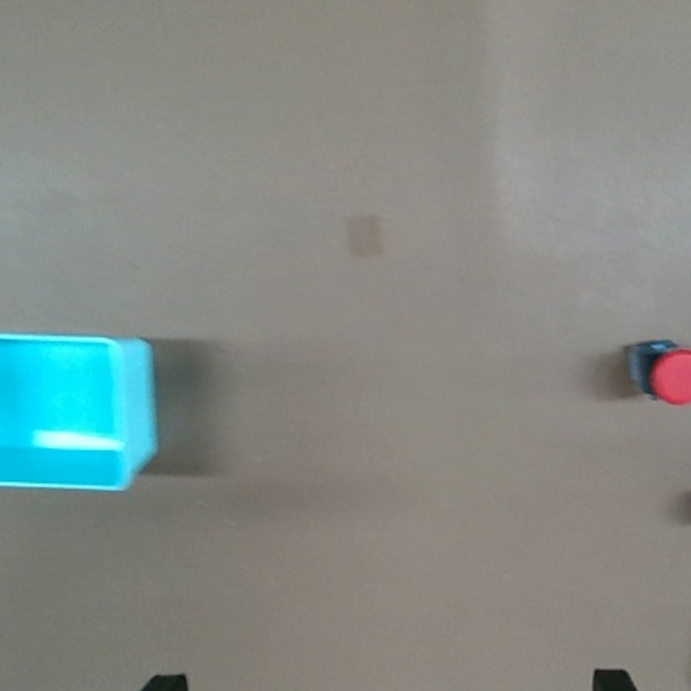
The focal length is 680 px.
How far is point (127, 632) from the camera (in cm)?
58.3
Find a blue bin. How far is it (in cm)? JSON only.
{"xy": [7, 408], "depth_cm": 53.6}
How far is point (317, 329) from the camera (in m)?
0.528
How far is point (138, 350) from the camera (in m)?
0.502
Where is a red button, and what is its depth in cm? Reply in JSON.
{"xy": [681, 373], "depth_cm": 46.3}
